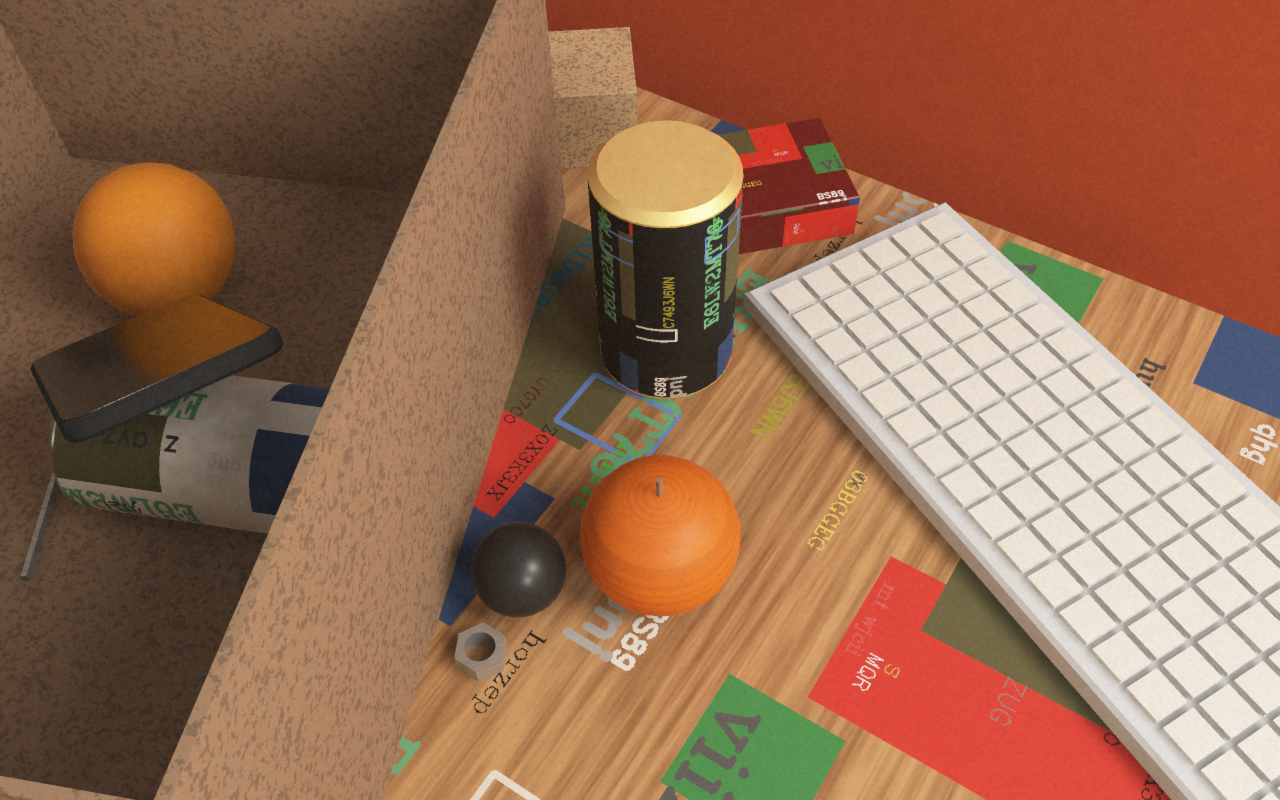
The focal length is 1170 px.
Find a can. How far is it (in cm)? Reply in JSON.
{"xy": [665, 255], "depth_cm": 48.7}
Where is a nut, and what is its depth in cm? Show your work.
Location: (475, 639)
Edge pixels: (456, 663), (505, 641)
Apparent size = sqrt((505 - 456)^2 + (663 - 641)^2) = 54 px
Real size ≈ 2.2 cm
Depth = focal length * real size / apparent size = 1170 * 2.2 / 54 = 47.7 cm
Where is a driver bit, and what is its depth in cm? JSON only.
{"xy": [39, 530], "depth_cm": 52.2}
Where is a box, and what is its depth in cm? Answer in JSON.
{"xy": [792, 186], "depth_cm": 62.0}
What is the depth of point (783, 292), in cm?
58.8
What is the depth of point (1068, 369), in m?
0.554
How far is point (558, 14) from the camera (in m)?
1.107
